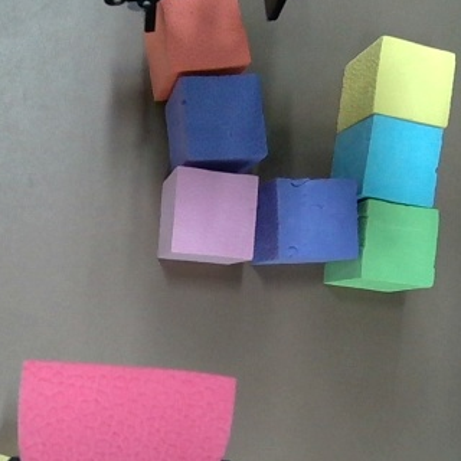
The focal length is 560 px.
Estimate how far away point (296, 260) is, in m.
0.418
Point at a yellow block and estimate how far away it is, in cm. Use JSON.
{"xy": [401, 79], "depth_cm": 41.4}
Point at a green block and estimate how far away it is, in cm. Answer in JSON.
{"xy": [398, 235], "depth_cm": 41.3}
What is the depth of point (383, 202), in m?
0.413
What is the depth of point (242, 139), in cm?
39.4
